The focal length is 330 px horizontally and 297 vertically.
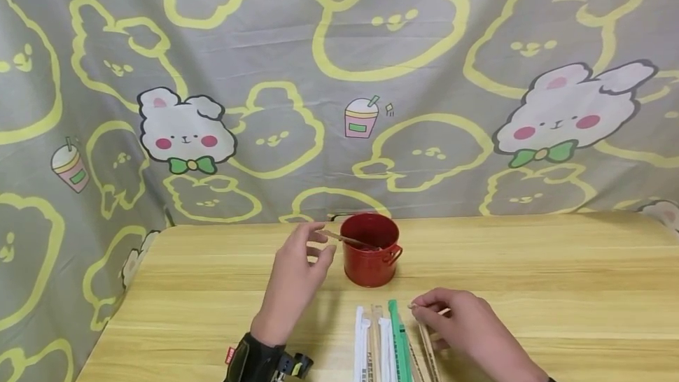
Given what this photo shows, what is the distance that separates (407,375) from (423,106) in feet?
1.43

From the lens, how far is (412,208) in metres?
0.69

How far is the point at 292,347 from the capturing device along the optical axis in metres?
0.51

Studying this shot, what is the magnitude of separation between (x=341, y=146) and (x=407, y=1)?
0.25 metres

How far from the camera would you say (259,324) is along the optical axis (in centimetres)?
37.7

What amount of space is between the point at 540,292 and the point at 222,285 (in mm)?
539

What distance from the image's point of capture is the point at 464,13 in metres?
0.44

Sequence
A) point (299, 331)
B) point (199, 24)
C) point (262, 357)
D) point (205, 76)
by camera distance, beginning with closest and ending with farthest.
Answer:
point (262, 357) < point (199, 24) < point (205, 76) < point (299, 331)

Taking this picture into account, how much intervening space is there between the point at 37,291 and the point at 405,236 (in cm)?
61.0

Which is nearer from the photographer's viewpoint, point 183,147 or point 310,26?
point 310,26

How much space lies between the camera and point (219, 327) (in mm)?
540

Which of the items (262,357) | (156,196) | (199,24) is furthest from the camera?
(156,196)

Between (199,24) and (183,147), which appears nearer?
(199,24)

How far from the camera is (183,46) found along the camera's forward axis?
0.45 metres

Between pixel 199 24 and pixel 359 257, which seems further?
pixel 359 257

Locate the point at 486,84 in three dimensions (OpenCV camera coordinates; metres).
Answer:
(0.215, -0.175, 0.521)

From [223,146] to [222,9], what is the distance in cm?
23.8

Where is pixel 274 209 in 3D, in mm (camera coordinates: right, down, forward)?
(-139, 44, 692)

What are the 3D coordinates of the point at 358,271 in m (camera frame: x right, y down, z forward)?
(0.032, 0.154, 0.572)

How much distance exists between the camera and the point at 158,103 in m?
0.52

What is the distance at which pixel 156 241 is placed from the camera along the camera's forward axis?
2.265 ft

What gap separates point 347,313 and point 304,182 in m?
0.28

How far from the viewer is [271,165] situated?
607mm
